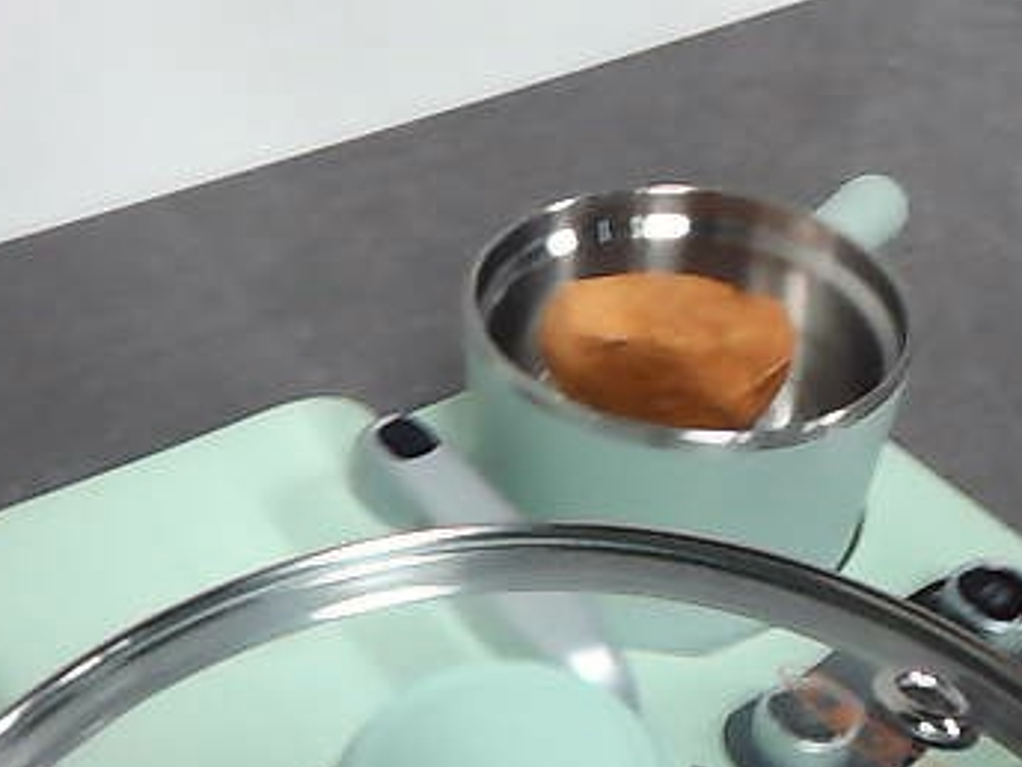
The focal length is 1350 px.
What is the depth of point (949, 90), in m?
0.914
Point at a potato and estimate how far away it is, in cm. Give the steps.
Location: (664, 349)
Edge pixels: (535, 335), (795, 364)
Apparent span = sqrt((795 - 535)^2 + (364 - 335)^2) = 262 px
Physical span ≈ 9.5 cm
Distance = focal length * physical span / apparent span = 1350 * 9.5 / 262 = 49.0 cm
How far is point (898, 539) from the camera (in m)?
0.507
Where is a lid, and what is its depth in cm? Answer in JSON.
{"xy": [72, 750], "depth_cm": 16.7}
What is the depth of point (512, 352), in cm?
50.0
